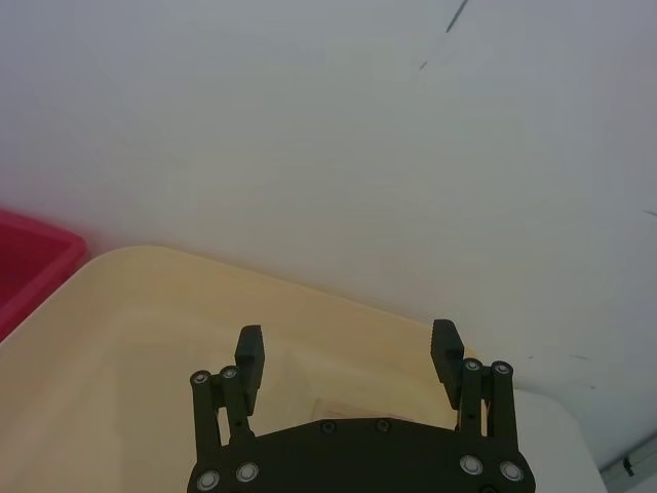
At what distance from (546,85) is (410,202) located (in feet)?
0.385

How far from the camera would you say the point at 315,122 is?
285 millimetres

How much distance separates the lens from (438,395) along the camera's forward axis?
1.193 ft

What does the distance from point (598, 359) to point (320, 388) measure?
0.870ft

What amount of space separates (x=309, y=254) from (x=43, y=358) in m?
0.204

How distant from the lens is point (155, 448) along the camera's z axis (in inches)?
11.20

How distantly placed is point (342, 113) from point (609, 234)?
0.223m

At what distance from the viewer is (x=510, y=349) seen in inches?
15.17

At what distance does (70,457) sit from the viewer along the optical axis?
10.43 inches

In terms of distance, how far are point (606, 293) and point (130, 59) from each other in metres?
0.412

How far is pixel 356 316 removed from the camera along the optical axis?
347mm

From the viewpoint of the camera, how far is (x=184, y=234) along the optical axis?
14.26 inches

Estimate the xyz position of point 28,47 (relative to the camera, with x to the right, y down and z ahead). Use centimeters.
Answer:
(-21.7, -14.3, 28.7)

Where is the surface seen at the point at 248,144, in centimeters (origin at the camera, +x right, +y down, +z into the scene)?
(-6.1, -7.7, 30.2)

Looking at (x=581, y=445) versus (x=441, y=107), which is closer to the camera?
(x=441, y=107)

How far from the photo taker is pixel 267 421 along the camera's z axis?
0.320 metres

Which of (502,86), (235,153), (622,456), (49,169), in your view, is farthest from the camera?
(622,456)

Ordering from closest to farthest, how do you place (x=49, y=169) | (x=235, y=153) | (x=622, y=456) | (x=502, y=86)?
(x=502, y=86) → (x=235, y=153) → (x=49, y=169) → (x=622, y=456)

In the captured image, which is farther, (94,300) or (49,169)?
(49,169)

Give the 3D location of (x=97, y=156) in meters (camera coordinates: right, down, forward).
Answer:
(-0.193, -0.074, 0.330)

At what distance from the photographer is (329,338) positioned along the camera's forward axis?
0.363 meters

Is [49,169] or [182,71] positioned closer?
[182,71]

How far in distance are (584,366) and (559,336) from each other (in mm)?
52
